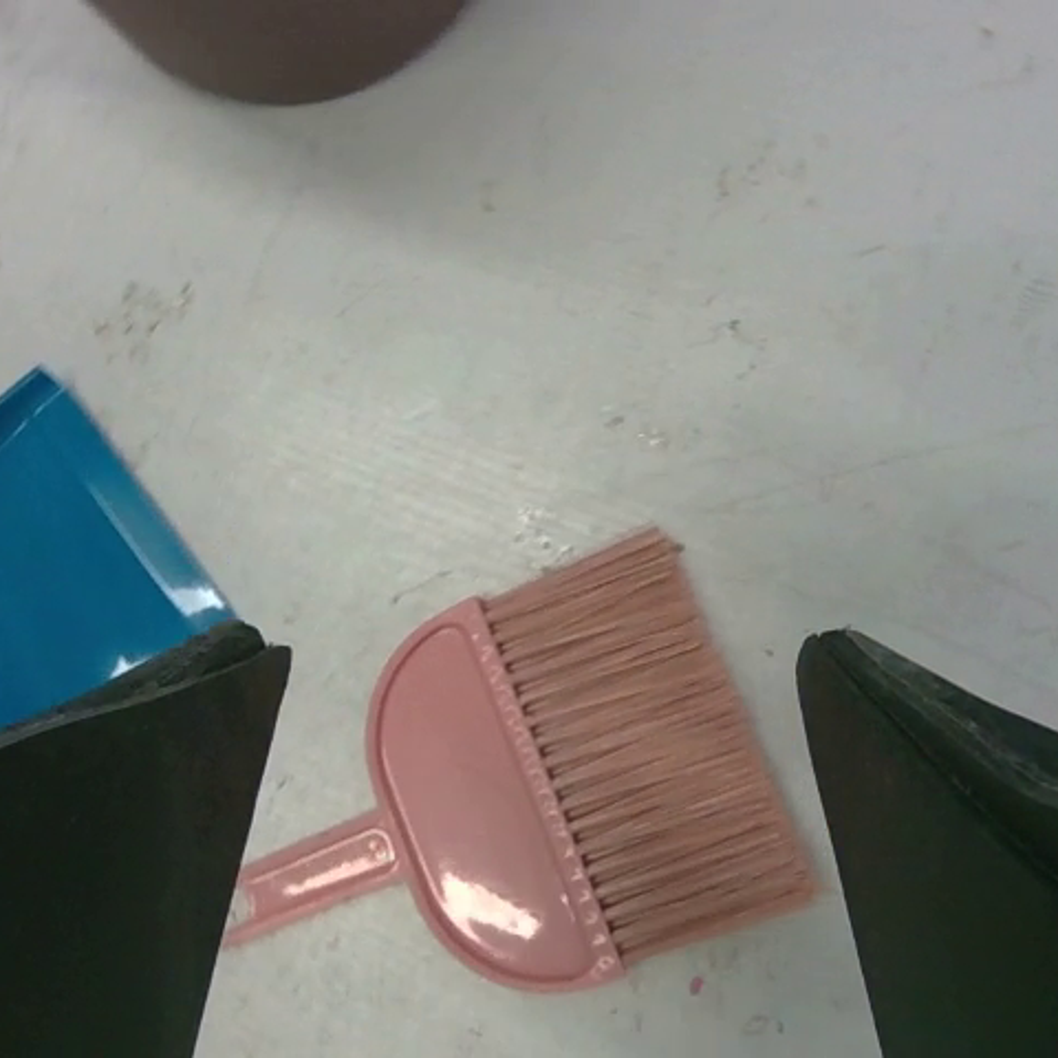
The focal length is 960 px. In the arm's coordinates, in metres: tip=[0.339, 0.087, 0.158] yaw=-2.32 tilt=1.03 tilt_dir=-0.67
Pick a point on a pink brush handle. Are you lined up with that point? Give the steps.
Pink brush handle: at (338, 865)
Spot straight below the gripper: (603, 658)
Gap right in the image ≈ -0.085 m
Gap up in the image ≈ -0.064 m
Image right, in the arm's axes = (cos(yaw), sin(yaw)) = (cos(-2.32), sin(-2.32)) = (-0.681, -0.732)
Image up, in the arm's axes = (-sin(yaw), cos(yaw)) = (0.732, -0.681)
Move = gap right · image right + gap up · image up = -0.085 · (-0.681, -0.732) + (-0.064) · (0.732, -0.681) = (0.011, 0.106) m
New position = tip + move = (0.339, 0.087) + (0.011, 0.106) = (0.350, 0.193) m
Length of the move = √(0.011² + 0.106²) = 0.107 m
Lined up (within 0.02 m)? 0.107 ≥ 0.02, so no
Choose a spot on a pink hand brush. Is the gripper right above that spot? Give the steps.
Pink hand brush: at (578, 825)
Spot straight below the gripper: (603, 658)
Gap right in the image ≈ -0.009 m
Gap up in the image ≈ -0.051 m
Image right, in the arm's axes = (cos(yaw), sin(yaw)) = (cos(-2.32), sin(-2.32)) = (-0.681, -0.732)
Image up, in the arm's axes = (-sin(yaw), cos(yaw)) = (0.732, -0.681)
Move = gap right · image right + gap up · image up = -0.009 · (-0.681, -0.732) + (-0.051) · (0.732, -0.681) = (-0.031, 0.041) m
New position = tip + move = (0.339, 0.087) + (-0.031, 0.041) = (0.308, 0.128) m
Length of the move = √((-0.031)² + 0.041²) = 0.051 m
Lined up (within 0.02 m)? 0.051 ≥ 0.02, so no
